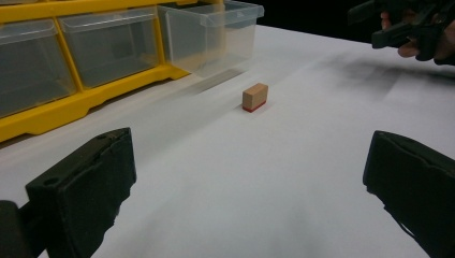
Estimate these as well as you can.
> Give the true size of the small wooden wedge block along its longest axis. Answer in inches.
I'd guess 1.6 inches.
